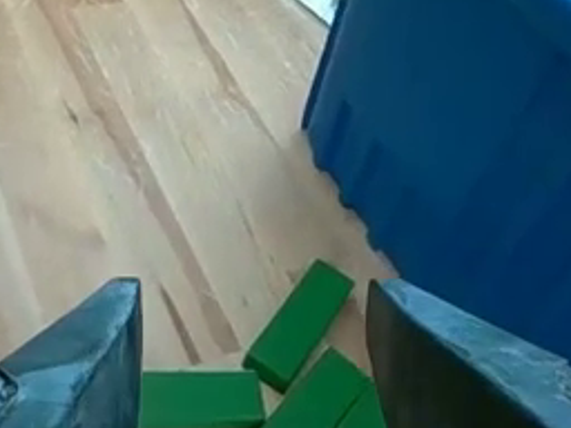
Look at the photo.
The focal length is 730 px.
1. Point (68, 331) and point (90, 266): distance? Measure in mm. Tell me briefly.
The distance of point (68, 331) from point (90, 266) is about 289 mm.
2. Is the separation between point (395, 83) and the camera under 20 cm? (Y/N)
N
